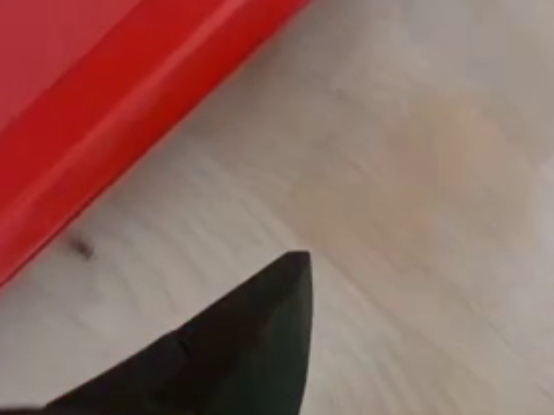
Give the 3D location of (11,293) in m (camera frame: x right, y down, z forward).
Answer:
(-0.056, 0.018, 0.151)

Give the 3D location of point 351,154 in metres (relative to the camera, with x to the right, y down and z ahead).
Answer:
(0.016, -0.012, 0.140)

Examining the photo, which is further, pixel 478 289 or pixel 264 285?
pixel 478 289

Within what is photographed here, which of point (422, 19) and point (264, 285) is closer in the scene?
point (264, 285)

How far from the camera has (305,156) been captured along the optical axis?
14.1 centimetres

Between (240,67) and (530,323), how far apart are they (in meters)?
0.090

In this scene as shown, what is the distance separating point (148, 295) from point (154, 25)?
0.193ft

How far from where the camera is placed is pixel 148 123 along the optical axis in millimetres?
126

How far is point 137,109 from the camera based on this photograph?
12.5cm

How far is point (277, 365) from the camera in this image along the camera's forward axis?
3.30 inches

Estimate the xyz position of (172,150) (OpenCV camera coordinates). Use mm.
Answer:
(-21, -12, 141)

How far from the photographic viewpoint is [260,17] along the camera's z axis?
0.120 metres

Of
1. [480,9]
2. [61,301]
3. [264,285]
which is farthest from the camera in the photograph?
[61,301]

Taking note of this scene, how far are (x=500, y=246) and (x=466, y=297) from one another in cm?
1.4

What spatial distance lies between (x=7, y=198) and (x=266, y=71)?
0.183ft

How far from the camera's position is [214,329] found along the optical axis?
78mm

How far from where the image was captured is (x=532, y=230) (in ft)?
0.473

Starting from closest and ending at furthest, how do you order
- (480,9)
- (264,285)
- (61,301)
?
(264,285) < (480,9) < (61,301)

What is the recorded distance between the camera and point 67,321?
15.2cm

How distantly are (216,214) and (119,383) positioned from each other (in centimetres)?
8.0

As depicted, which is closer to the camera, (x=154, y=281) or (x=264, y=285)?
(x=264, y=285)

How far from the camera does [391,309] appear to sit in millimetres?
150

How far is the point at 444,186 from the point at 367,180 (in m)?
0.017
